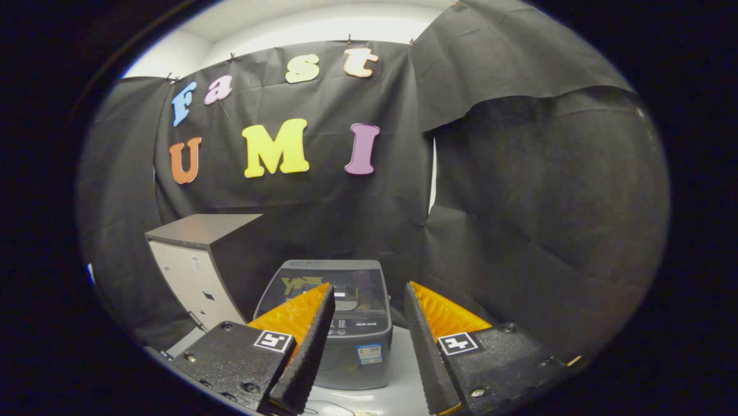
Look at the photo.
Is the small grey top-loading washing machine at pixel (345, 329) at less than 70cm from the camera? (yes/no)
Yes.
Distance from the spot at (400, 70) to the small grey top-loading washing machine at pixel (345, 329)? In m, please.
1.348
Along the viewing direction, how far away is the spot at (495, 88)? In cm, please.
38.0
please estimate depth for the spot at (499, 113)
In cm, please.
43.7
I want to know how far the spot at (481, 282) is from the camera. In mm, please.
585
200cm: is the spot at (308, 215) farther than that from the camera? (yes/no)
No.
